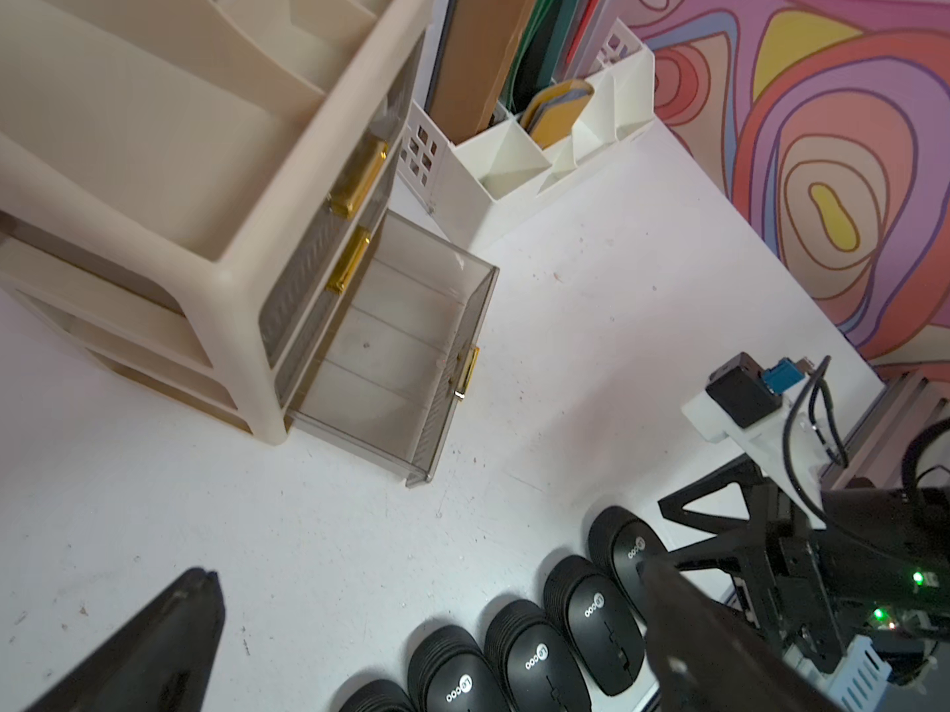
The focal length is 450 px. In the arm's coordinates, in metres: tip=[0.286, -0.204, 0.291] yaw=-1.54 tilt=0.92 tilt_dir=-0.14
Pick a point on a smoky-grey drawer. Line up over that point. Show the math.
Smoky-grey drawer: pixel (393, 351)
Going straight down, the gripper lands at: (342, 572)
Error right in the image ≈ 0.033 m
Error up in the image ≈ 0.174 m
Image right, in the arm's axes = (cos(yaw), sin(yaw)) = (cos(-1.54), sin(-1.54)) = (0.031, -1.000)
Image up, in the arm's axes = (-sin(yaw), cos(yaw)) = (1.000, 0.031)
Move = error right * image right + error up * image up = 0.033 * (0.031, -1.000) + 0.174 * (1.000, 0.031) = (0.175, -0.028) m
Goal = tip + move = (0.286, -0.204) + (0.175, -0.028) = (0.461, -0.232) m
Distance to move = sqrt(0.175^2 + (-0.028)^2) = 0.177 m
Lined up already (within 0.02 m)? 0.177 >= 0.02, so no
